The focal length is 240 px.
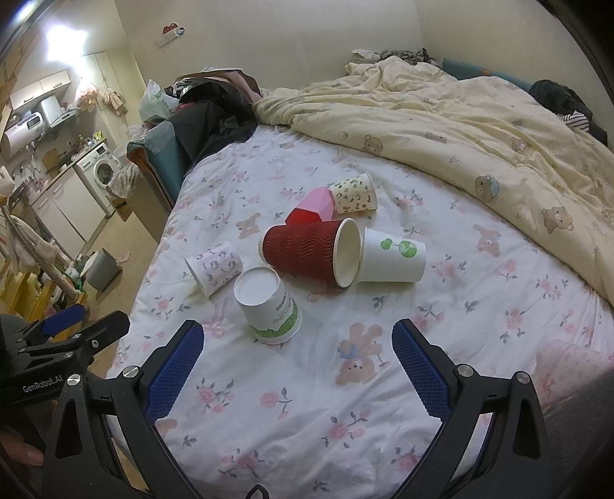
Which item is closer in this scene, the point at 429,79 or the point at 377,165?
the point at 377,165

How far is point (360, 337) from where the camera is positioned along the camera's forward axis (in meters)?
0.254

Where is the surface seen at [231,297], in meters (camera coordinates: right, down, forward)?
(-0.096, 0.062, 0.333)

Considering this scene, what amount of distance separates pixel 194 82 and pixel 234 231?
44.37 inches

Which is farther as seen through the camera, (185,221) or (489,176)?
(185,221)

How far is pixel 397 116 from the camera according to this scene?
49.1 centimetres

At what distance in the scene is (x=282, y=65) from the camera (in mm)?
1211

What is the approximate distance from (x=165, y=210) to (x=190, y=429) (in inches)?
24.69

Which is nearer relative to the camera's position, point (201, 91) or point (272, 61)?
point (201, 91)

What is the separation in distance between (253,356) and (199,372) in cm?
7.6

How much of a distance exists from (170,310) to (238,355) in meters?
0.153

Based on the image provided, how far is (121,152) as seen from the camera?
74.3 cm

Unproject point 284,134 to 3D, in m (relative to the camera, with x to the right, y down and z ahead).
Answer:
(-0.043, -0.423, 0.751)

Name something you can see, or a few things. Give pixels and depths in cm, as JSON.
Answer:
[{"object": "white floral bedsheet", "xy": [307, 403], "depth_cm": 21.1}, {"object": "cream bear-print duvet", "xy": [480, 127], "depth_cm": 41.6}]

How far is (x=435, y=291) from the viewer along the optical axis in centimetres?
26.7

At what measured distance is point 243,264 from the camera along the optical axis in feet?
1.239

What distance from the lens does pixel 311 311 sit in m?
0.296

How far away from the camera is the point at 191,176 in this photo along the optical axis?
2.063ft
